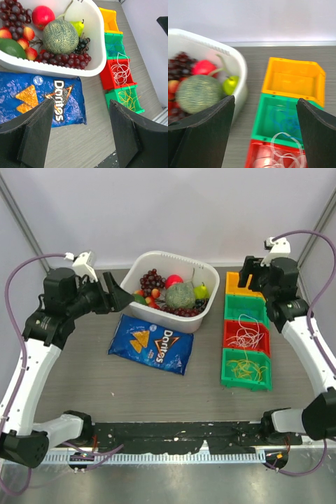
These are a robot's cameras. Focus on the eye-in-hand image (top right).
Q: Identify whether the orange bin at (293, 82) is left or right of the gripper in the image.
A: I'm going with right.
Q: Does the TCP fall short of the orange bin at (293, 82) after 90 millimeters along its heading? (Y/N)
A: Y
